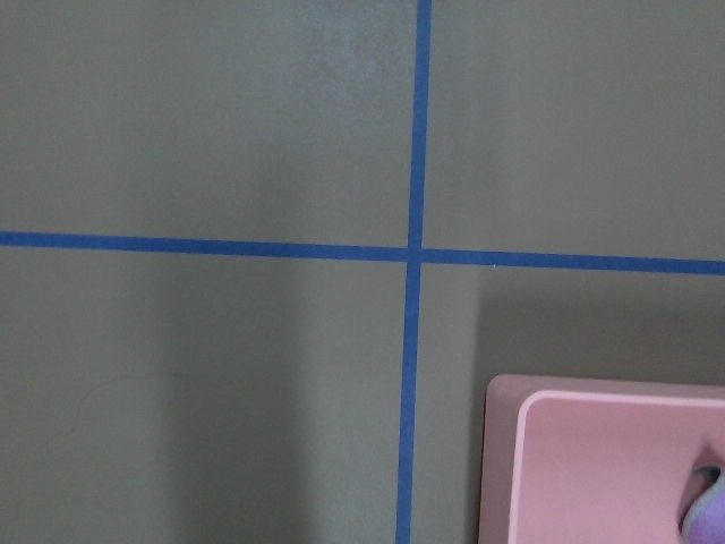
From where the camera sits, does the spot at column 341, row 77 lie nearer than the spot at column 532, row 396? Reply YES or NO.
NO
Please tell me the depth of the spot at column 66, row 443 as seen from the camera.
14.3 inches
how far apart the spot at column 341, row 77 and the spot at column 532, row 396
9.8 inches
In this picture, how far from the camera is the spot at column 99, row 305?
14.4 inches
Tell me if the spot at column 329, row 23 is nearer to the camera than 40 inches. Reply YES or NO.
YES
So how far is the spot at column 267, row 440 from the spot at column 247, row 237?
5.6 inches
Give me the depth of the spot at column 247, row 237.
14.5 inches
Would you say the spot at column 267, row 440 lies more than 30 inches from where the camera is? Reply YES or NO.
NO
